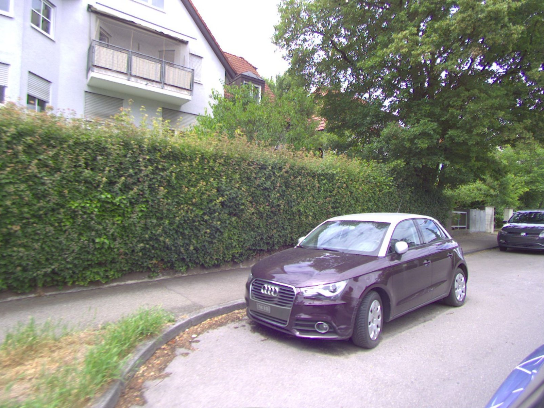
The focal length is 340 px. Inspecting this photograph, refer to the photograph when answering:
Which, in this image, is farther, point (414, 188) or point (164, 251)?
point (414, 188)

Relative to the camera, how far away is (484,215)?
17679 millimetres

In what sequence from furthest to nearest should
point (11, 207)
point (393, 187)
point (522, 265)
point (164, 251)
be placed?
point (393, 187) > point (522, 265) > point (164, 251) > point (11, 207)

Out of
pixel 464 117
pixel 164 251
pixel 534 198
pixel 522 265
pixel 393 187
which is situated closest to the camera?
pixel 164 251

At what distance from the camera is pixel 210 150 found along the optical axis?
253 inches

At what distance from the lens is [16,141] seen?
434 centimetres

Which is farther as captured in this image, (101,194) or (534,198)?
(534,198)

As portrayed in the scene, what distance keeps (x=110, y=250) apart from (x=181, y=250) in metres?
1.27

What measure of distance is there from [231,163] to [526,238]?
34.1ft

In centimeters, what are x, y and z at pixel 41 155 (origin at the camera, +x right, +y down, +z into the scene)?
(-316, -64, 448)

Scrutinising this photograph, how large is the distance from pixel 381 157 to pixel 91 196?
10.6 meters

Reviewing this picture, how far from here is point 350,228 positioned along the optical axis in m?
4.85

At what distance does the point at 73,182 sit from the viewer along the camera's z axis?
15.6 ft

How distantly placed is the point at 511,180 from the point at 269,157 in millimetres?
20237

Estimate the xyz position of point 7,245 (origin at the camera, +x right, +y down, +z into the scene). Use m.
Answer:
(-3.53, 0.53, 4.35)

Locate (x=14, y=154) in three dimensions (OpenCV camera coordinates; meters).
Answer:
(-3.41, -0.63, 4.30)

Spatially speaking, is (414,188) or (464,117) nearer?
(464,117)

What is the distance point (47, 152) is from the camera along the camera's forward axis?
454 centimetres

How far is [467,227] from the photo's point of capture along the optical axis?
16.7 m

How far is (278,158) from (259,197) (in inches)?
43.3

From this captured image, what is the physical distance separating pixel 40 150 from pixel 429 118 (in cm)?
1032

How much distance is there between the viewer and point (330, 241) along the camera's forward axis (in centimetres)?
468

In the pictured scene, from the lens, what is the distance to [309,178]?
8431 mm
